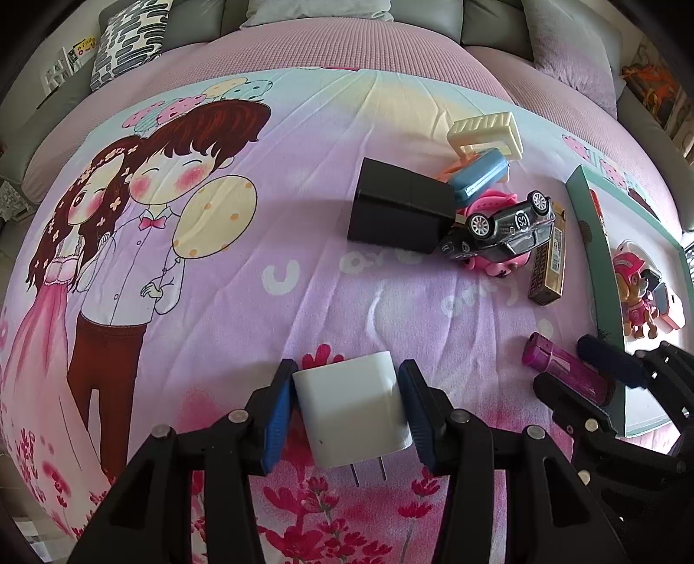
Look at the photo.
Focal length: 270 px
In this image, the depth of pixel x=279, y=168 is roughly 16 cm.
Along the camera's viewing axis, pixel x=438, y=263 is 15 cm out.
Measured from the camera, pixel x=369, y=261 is 14 cm away.
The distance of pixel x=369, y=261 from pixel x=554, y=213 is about 14 cm.
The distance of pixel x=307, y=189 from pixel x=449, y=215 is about 9 cm.
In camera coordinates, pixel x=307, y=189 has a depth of 16 cm.
